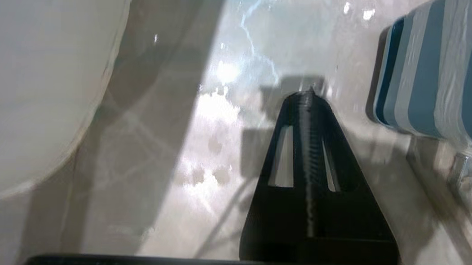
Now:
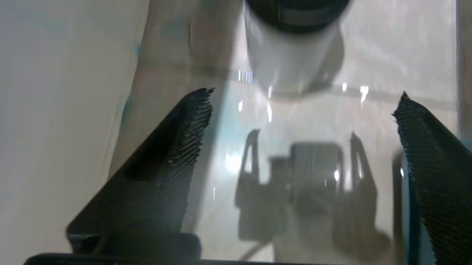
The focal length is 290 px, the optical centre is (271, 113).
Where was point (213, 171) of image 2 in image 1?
[222, 25]
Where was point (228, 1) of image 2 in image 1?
out of view
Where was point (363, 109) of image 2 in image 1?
out of view
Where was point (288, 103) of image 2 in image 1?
out of view
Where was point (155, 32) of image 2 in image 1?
out of view
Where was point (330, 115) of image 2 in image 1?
out of view
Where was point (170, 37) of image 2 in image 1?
out of view
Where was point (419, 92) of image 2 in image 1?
out of view
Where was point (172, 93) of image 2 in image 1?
out of view
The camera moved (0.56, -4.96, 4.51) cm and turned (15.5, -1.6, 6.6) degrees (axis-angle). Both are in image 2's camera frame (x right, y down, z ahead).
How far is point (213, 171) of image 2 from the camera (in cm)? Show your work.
In image 1: (222, 25)
Lens distortion: small
Without the rotation = (222, 25) rotated by (-15.5, 1.6, -6.6) degrees = (227, 111)
Disparity in y = 111 − 171 = -60 px
Pixels from centre = 111 − 113 = -2 px
Depth = (focal length × move down − pixels from centre × move ahead) / disparity = (290 × (-4.96) − (-2) × 4.51) / (-60) = (-1438.4 − (-9.02)) / (-60) = -1429.38 / (-60) = 23.8 cm
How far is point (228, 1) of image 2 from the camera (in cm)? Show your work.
In image 1: out of view, so can't triangulate
Estimated depth ≈ 26.4 cm
